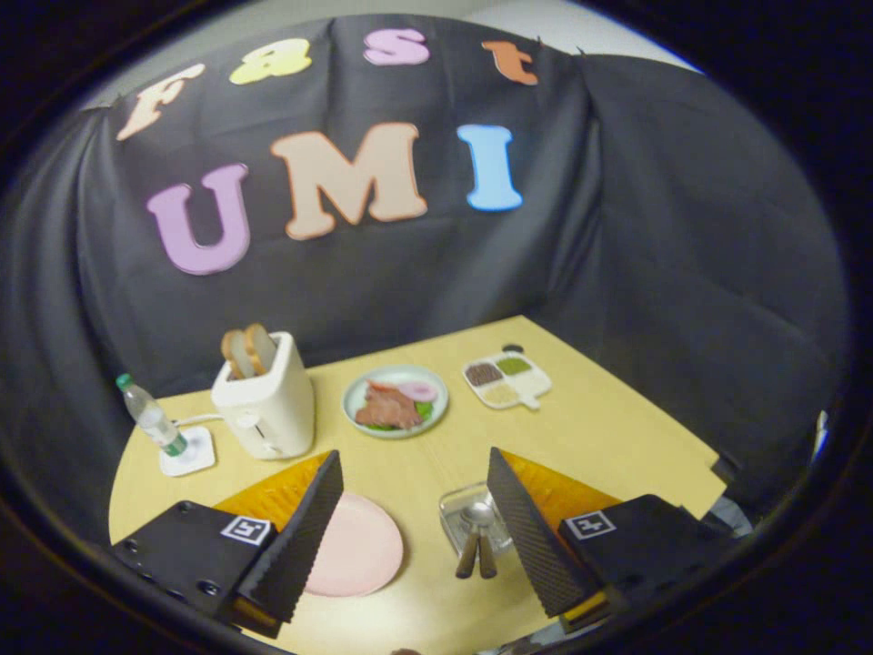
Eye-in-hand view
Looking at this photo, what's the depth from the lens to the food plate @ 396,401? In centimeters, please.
51.8 cm
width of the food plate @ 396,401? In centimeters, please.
20.1 cm
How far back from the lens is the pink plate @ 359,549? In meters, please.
0.286 m
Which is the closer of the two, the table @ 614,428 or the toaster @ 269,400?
the toaster
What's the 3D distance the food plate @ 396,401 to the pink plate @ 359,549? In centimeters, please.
29.8 cm
